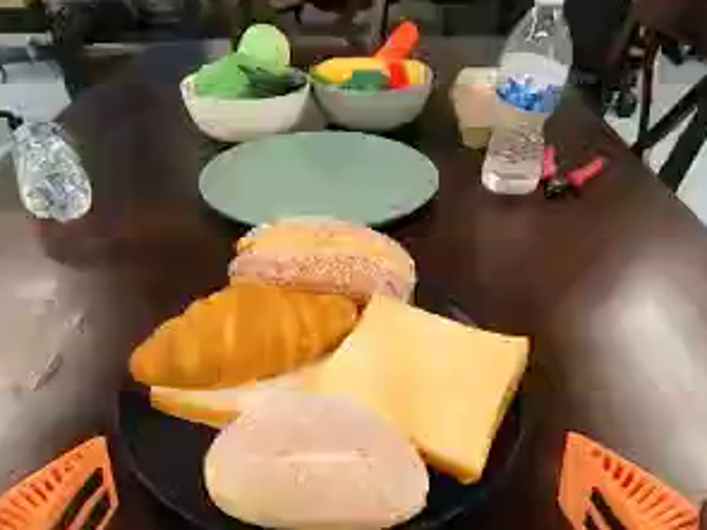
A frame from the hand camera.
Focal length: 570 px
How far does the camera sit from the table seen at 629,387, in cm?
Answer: 37 cm
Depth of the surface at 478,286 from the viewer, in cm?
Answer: 48 cm
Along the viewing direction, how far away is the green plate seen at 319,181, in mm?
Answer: 642 mm
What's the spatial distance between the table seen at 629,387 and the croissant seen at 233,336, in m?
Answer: 0.26 m
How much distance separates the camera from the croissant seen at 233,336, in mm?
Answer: 329 mm
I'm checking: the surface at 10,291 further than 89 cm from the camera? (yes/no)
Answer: no
